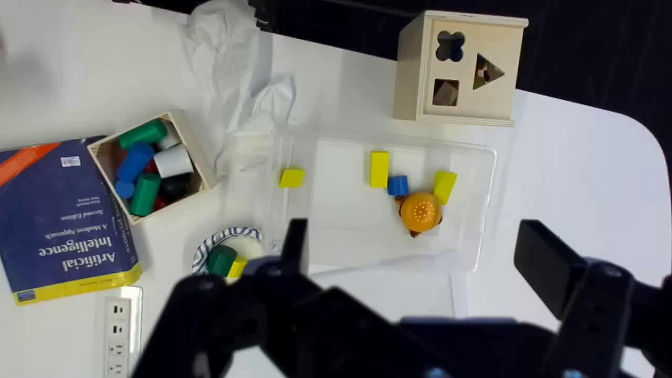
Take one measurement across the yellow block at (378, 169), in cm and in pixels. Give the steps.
Actual span ≈ 6.0 cm
Edge pixels: (378, 187), (380, 151)
Span in the image = sqrt((380 - 378)^2 + (187 - 151)^2) = 36 px
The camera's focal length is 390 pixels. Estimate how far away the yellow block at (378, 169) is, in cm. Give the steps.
Depth = focal length * actual span / span in the image = 390 * 6.0 / 36 = 65.0 cm
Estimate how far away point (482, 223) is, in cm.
69.6
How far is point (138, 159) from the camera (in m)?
0.550
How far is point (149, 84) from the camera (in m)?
0.600
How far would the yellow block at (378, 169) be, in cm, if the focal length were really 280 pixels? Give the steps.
Depth = focal length * actual span / span in the image = 280 * 6.0 / 36 = 46.7 cm
